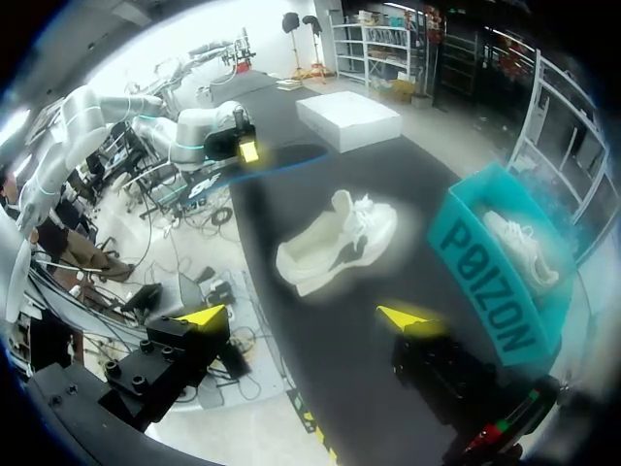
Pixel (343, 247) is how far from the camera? About 0.35 m from the camera.
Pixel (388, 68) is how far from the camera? About 2.64 m from the camera.
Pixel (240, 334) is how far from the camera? About 0.97 m from the camera.
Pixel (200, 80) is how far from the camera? About 2.74 m from the camera.
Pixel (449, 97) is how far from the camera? About 2.83 m from the camera.
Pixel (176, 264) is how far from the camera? About 1.44 m from the camera.
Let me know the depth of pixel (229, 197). Maybe 1.77 m.
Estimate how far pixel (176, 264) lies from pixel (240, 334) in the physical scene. 0.90 m
